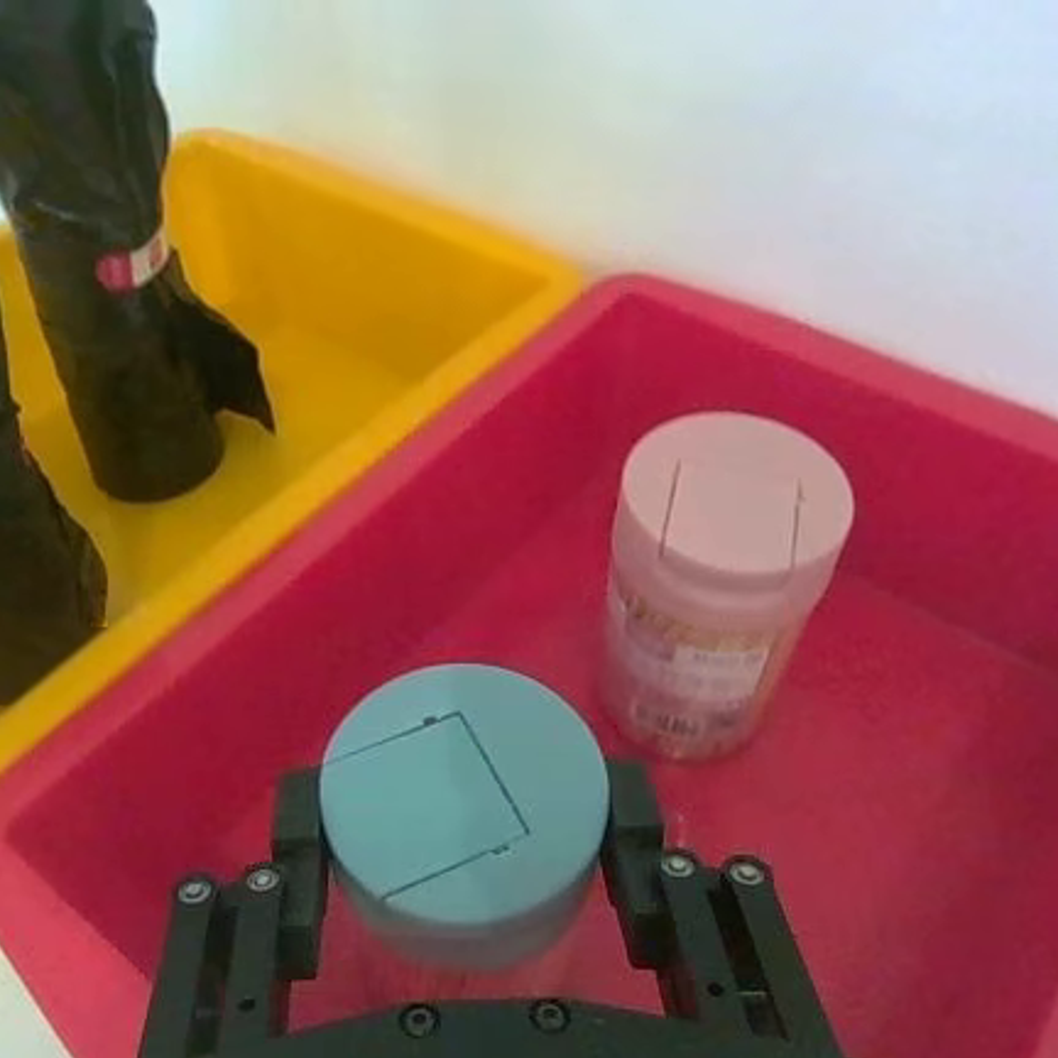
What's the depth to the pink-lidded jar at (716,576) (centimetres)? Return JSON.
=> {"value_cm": 19.8}
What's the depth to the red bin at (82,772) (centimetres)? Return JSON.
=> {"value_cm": 18.6}
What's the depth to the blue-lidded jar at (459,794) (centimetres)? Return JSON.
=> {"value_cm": 15.4}
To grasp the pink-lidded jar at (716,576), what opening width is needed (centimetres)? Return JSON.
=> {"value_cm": 4.5}
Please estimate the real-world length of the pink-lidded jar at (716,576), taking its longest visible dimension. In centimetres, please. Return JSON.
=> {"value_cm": 8.9}
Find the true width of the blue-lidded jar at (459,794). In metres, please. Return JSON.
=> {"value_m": 0.046}
